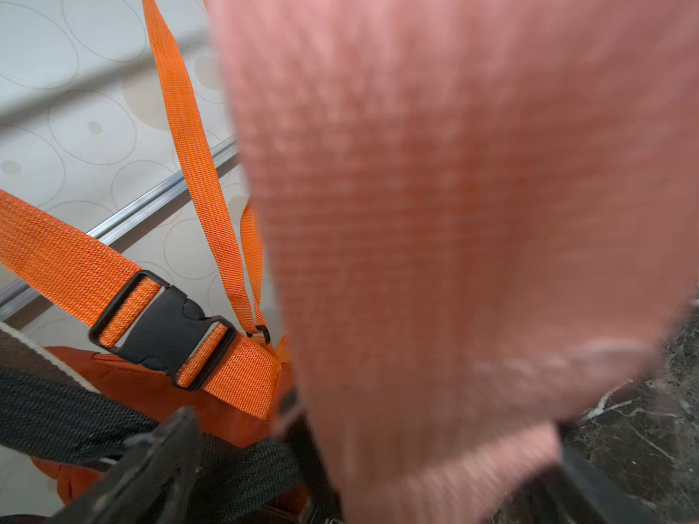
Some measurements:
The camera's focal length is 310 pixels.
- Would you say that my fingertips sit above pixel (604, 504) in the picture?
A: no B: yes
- B
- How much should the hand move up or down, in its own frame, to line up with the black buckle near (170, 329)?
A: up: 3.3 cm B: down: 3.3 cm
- B
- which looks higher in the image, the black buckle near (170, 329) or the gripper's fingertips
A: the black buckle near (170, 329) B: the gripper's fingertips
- A
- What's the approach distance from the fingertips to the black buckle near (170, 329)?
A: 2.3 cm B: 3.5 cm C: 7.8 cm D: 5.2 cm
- C
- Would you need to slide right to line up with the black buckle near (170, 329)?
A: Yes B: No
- B
